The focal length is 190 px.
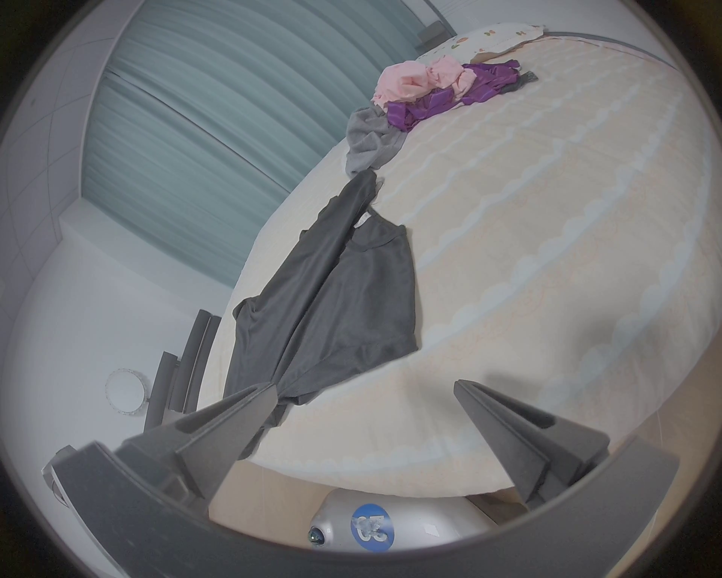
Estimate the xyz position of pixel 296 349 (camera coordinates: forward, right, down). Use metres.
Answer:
(0.264, -0.091, 0.085)

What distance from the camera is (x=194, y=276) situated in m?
2.02

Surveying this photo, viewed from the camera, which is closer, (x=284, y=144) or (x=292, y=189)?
(x=284, y=144)

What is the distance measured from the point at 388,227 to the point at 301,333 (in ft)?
0.62

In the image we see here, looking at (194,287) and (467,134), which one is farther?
(194,287)

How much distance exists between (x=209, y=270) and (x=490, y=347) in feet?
9.31

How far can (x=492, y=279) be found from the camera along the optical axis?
13.1cm

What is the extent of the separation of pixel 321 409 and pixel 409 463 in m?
0.11

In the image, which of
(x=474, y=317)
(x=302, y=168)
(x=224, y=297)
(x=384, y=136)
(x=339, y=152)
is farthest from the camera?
(x=224, y=297)

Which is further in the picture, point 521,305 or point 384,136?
point 384,136

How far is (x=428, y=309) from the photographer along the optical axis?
6.29 inches

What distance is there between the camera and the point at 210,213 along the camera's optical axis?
1.55 meters

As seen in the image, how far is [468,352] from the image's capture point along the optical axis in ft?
0.40

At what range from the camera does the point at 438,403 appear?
12.0 centimetres

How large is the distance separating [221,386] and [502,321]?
2.191 ft

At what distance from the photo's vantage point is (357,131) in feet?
1.19

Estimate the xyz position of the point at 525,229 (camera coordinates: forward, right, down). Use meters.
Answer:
(0.124, 0.133, -0.048)

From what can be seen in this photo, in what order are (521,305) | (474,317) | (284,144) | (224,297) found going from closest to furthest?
(521,305)
(474,317)
(284,144)
(224,297)

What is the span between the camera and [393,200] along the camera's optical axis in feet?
0.90

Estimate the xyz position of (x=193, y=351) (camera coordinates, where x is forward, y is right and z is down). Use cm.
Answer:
(170.6, -186.2, 69.1)

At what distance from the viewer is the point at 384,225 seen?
25.6cm

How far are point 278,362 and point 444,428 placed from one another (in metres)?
0.24

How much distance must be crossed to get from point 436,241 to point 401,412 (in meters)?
0.16
